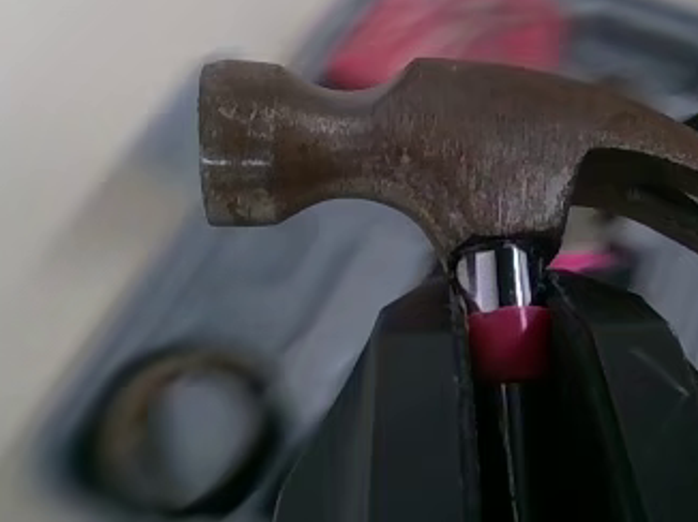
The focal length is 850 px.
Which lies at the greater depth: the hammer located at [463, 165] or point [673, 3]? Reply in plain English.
Measured from the camera, the farther of the hammer located at [463, 165] and point [673, 3] is point [673, 3].

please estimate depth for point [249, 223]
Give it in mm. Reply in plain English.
In camera coordinates, point [249, 223] has a depth of 107 mm.

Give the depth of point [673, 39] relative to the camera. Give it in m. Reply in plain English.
The distance between the lens and point [673, 39] is 0.236 m.

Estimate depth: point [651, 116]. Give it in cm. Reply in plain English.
Relative to the camera, point [651, 116] sits at a depth of 9.7 cm.

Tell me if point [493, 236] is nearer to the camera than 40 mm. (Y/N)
N.

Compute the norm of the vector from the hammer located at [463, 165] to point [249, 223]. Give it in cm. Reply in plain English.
The segment joining the hammer located at [463, 165] and point [249, 223] has a length of 2.8 cm.

